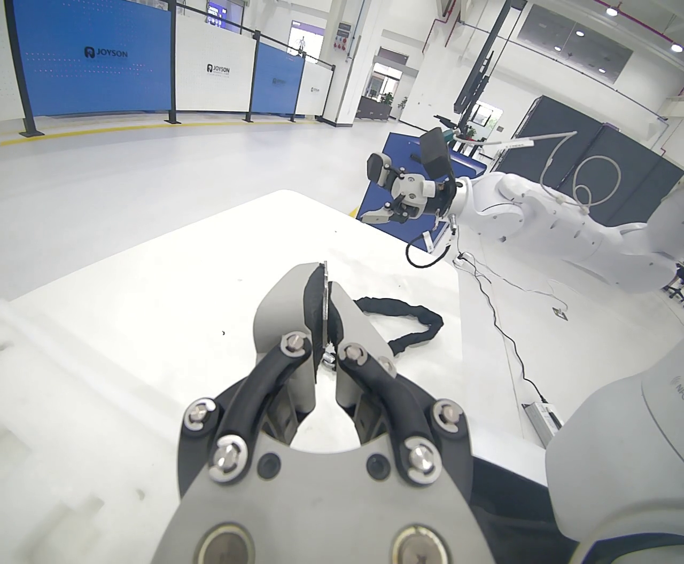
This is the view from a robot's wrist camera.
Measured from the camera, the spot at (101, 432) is 22.6 centimeters away.
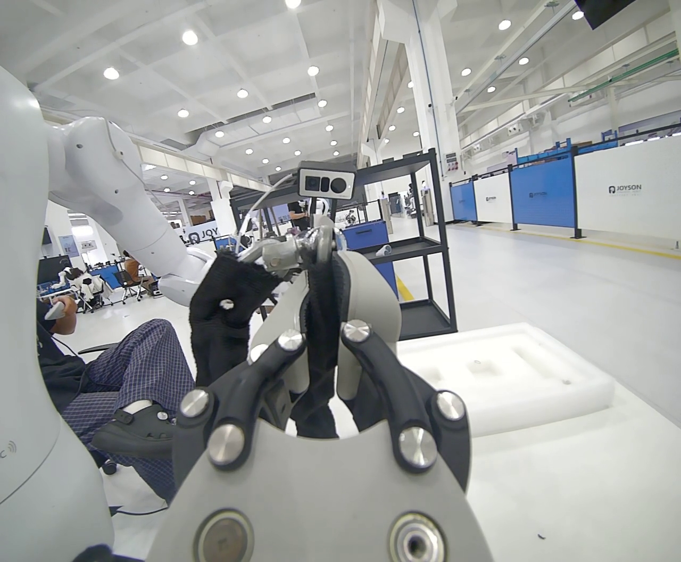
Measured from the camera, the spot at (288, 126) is 591.5 centimeters away.
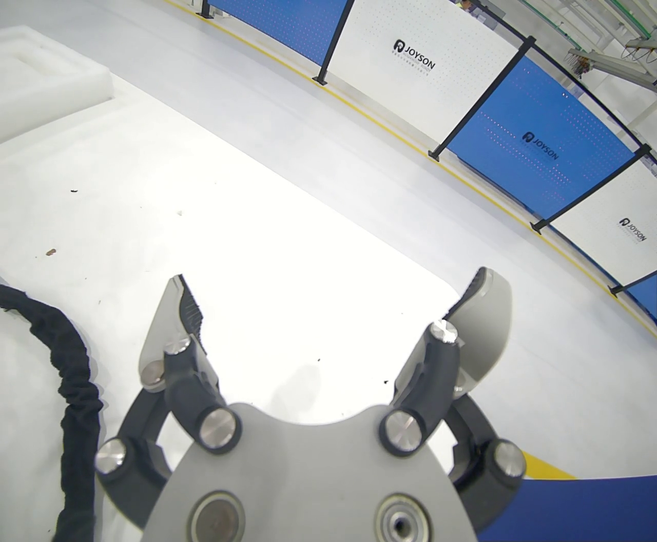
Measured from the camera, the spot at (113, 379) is 20.8 centimeters away.
